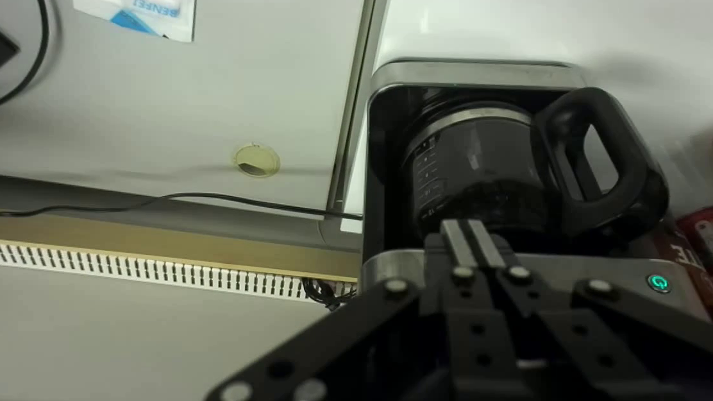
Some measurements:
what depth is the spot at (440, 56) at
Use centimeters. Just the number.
43.4

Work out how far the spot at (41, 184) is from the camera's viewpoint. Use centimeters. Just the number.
78.4

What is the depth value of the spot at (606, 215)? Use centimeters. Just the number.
29.6

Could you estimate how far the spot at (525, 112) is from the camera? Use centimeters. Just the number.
39.1

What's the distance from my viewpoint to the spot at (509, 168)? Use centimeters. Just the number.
34.8

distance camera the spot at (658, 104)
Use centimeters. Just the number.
44.9

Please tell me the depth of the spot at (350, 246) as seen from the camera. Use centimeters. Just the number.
75.1

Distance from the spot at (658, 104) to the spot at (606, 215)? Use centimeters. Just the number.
22.9

